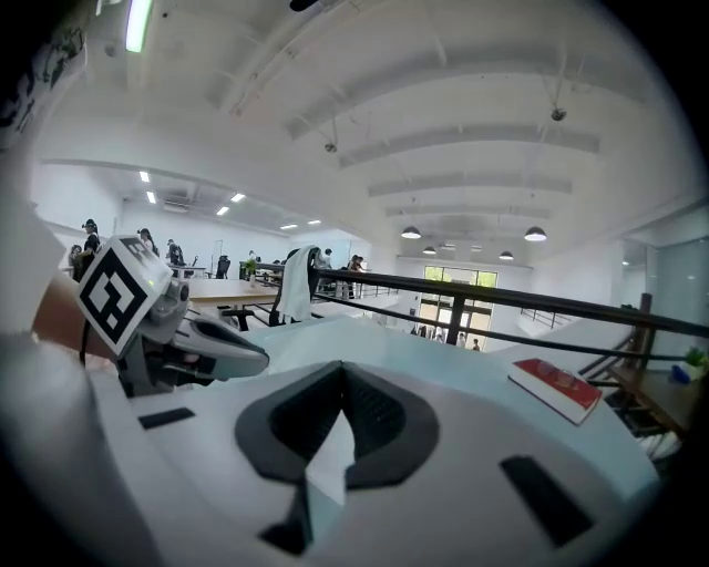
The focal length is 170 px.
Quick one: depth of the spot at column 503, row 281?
About 4.69 m
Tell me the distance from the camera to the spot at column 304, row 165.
About 2.97 m
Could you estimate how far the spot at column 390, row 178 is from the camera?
About 3.93 m
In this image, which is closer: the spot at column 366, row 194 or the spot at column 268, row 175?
The spot at column 268, row 175
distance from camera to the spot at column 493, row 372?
About 0.39 m
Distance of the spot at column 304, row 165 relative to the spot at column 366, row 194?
About 2.16 m
